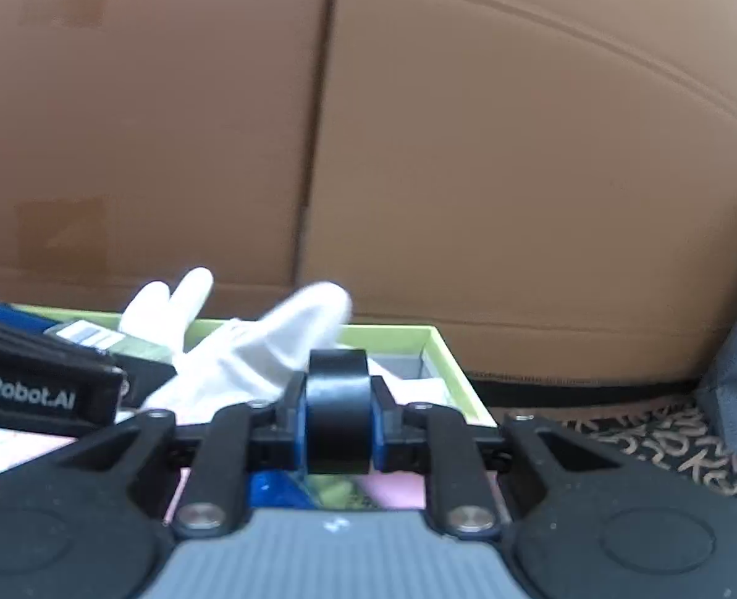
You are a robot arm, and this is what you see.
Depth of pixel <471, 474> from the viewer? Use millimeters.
I'd estimate 71 mm.
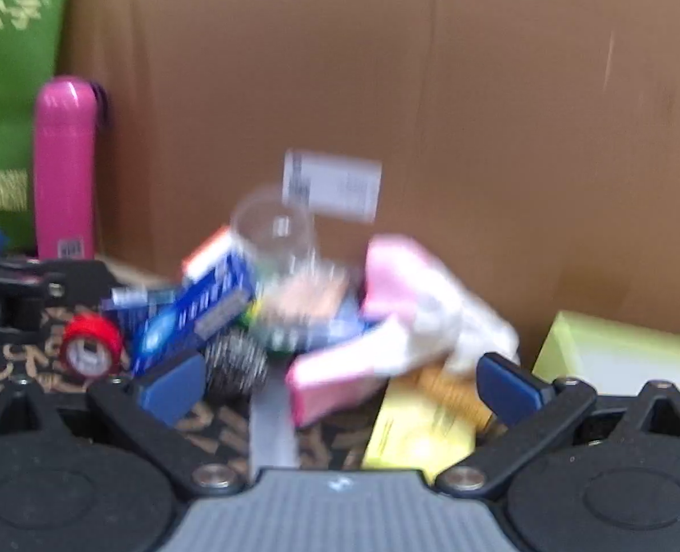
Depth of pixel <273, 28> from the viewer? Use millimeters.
I'd estimate 299 mm.
